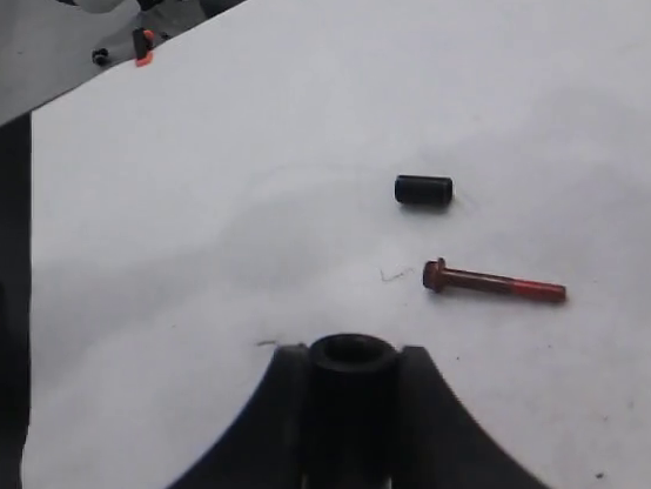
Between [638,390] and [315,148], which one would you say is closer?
[638,390]

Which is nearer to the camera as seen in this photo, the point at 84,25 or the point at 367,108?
the point at 367,108

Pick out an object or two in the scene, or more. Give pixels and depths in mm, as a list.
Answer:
- sleeve [347, 446]: 110 mm

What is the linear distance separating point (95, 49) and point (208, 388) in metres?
1.85

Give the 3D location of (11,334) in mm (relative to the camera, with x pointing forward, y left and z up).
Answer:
(411, 216, -62)

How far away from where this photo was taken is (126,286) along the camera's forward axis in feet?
1.33

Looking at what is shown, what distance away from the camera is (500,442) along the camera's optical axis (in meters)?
0.26

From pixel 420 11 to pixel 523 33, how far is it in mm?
97

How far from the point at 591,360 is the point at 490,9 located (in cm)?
30.0

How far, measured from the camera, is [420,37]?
45.9 centimetres

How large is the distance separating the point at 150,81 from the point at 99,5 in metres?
1.21

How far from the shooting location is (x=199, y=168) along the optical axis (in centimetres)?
45.4

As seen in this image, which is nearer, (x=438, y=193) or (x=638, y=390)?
(x=638, y=390)

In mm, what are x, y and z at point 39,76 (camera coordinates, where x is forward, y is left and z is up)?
(1927, 932, 547)

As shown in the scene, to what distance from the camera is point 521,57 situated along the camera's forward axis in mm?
407

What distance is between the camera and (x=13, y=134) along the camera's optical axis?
1.791ft

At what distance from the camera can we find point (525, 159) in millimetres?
353

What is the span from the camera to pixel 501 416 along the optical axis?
0.27 meters
